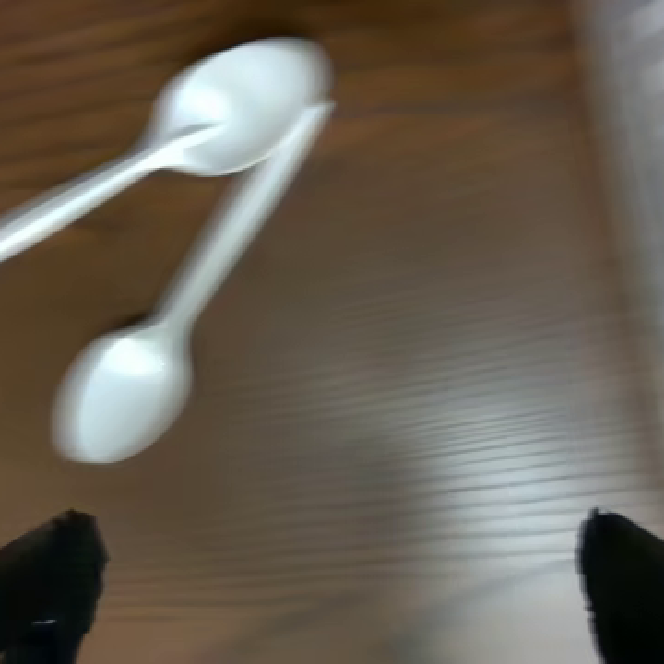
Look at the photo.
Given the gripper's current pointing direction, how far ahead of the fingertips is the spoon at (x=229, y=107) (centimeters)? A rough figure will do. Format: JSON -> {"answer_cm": 15}
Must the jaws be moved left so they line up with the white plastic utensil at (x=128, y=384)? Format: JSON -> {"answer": true}
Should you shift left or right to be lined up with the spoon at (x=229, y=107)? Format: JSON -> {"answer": "left"}
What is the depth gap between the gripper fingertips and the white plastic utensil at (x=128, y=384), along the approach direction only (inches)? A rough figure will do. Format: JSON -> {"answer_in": 5}
